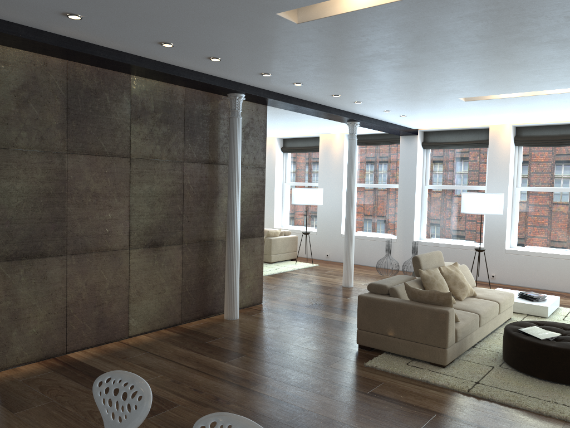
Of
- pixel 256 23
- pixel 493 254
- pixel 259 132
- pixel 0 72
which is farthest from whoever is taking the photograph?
pixel 493 254

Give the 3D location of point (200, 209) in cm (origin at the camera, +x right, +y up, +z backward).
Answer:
(-107, 5, -624)

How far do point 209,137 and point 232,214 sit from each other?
3.34 feet

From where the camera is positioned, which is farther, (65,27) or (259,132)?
(259,132)

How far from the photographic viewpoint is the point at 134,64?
4888mm

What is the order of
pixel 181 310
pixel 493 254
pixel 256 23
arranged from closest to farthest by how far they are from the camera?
pixel 256 23 → pixel 181 310 → pixel 493 254

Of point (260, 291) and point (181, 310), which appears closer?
point (181, 310)

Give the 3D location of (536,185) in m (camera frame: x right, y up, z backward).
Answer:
(4.74, 0.54, -9.32)

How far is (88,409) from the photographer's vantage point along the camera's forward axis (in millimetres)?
3756

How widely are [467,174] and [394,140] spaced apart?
174 cm

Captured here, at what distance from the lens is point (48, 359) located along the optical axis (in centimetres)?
479

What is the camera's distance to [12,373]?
442 centimetres

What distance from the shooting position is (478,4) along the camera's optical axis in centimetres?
334

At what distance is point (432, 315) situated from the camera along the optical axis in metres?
4.83

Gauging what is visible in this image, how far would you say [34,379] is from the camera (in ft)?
14.1

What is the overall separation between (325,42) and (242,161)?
2796 mm

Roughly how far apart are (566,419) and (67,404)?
152 inches

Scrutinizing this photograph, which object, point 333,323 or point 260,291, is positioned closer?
point 333,323

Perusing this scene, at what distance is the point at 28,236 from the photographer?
4.59m

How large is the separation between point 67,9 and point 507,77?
4431 millimetres

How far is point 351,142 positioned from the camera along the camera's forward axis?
338 inches

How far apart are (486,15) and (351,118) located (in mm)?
4675

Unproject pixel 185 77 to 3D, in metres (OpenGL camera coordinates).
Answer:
(-1.09, 1.49, -5.40)
